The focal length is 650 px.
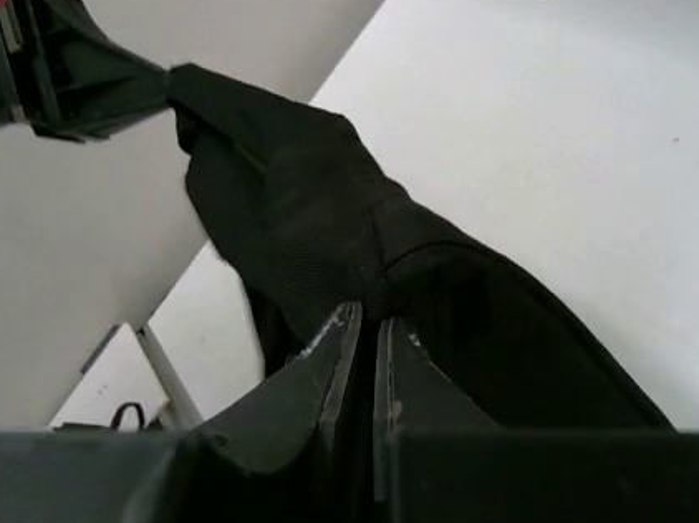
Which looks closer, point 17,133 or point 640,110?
point 640,110

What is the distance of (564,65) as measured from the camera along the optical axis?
2.143ft

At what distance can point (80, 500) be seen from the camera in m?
0.034

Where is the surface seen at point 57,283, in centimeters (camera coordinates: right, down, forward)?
(-38.8, 3.0, 89.4)

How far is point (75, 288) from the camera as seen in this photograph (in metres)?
0.910

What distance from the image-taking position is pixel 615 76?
1.991ft

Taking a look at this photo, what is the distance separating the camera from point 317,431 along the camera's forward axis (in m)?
0.079

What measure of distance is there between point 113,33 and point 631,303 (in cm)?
65.7

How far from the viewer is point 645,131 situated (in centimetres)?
56.5

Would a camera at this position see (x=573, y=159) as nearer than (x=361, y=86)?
Yes

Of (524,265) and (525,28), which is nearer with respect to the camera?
(524,265)

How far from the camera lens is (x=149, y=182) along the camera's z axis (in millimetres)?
897

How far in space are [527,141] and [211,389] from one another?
473mm

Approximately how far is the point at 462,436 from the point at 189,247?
96.1 cm

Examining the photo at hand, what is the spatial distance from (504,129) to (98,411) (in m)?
0.663

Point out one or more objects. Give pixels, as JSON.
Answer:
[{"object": "band", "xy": [300, 201]}]

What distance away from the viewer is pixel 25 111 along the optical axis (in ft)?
1.408

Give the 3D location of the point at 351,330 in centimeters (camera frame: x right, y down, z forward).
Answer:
(0.1, 1.3, 12.7)
